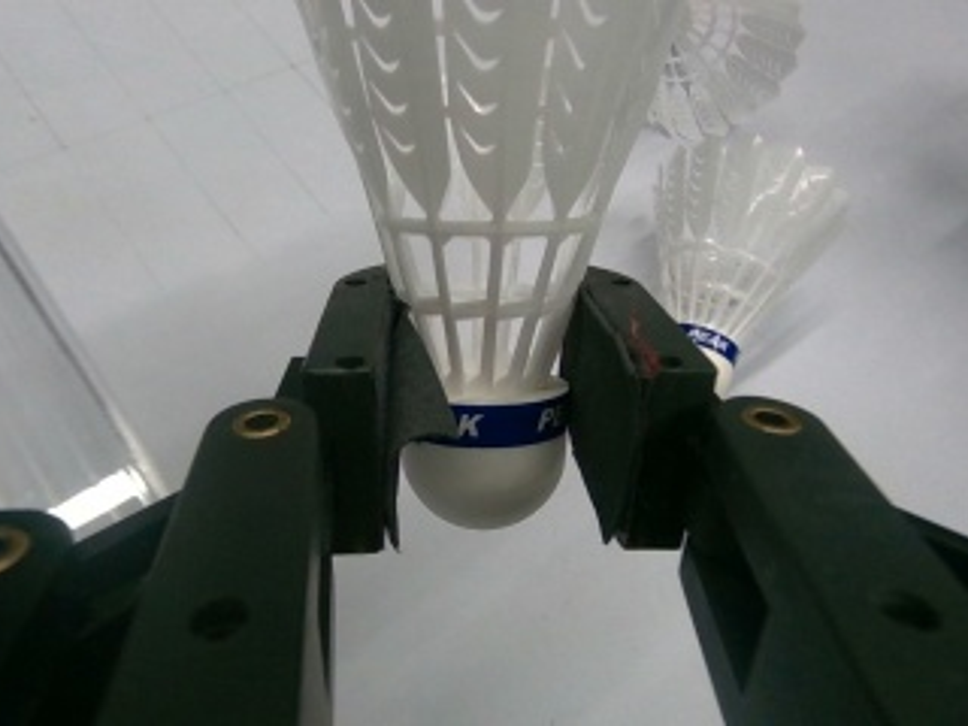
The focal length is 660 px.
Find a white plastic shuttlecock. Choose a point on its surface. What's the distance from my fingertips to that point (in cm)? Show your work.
Where the fingertips would meet: at (477, 335), depth: about 10.8 cm
White plastic shuttlecock: at (751, 204), depth: about 19.7 cm
Ahead = object depth - fingertip depth = 19.7 - 10.8 = 8.9 cm
Right of the fingertips: about 8.6 cm
Down from the fingertips: about -4.3 cm
Total distance = sqrt(ahead^2 + right^2 + down^2) = sqrt(8.9^2 + 8.6^2 + (-4.3)^2) = 13.1 cm
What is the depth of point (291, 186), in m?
0.230
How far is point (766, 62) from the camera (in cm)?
26.3
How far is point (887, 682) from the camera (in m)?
0.043
